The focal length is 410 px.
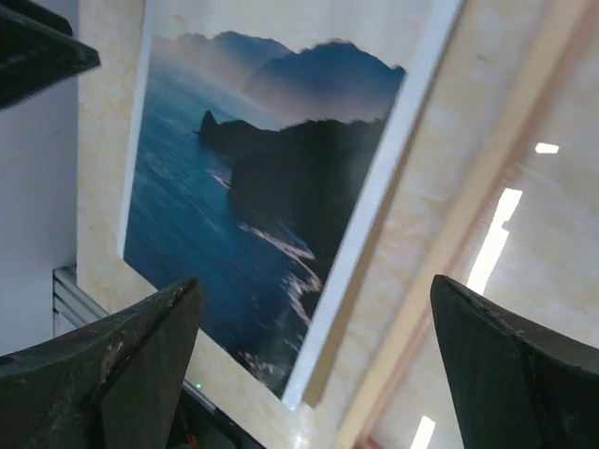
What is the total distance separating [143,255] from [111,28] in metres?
0.249

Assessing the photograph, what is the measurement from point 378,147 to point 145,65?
0.893ft

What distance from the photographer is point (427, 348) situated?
28.7 cm

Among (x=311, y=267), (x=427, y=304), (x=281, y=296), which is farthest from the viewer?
(x=281, y=296)

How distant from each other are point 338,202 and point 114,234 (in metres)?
0.330

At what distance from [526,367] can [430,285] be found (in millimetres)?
195

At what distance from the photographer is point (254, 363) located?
399 millimetres

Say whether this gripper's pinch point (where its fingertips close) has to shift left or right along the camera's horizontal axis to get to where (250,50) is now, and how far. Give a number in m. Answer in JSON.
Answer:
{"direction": "left", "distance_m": 0.046}

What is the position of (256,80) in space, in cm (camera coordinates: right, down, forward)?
(-3.4, -11.8, 33.5)

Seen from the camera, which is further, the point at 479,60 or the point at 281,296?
the point at 281,296

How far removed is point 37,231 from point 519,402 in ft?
2.200

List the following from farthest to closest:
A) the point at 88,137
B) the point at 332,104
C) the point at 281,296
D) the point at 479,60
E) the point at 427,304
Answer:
the point at 88,137
the point at 281,296
the point at 332,104
the point at 427,304
the point at 479,60

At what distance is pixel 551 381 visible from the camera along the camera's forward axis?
0.068m

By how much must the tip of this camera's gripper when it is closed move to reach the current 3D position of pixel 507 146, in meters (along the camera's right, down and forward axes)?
(0.112, -0.066, 0.073)

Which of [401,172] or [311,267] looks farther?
[311,267]

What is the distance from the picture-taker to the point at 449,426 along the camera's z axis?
0.942ft

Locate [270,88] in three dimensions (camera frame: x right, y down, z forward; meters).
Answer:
(-0.023, -0.109, 0.328)

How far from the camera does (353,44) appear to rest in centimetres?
27.8

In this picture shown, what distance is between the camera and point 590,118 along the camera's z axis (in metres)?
0.205

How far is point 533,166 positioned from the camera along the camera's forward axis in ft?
0.739

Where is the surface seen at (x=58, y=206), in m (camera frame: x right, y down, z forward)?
(-0.348, -0.026, 0.607)

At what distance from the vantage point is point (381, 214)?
290mm

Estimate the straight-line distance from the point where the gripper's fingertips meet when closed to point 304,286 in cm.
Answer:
19.7

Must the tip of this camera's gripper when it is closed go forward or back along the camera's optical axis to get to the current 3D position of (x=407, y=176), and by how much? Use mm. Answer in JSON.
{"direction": "forward", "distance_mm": 124}

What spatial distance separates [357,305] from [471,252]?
0.330 feet

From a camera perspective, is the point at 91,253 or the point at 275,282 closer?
the point at 275,282

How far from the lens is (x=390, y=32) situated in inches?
10.29
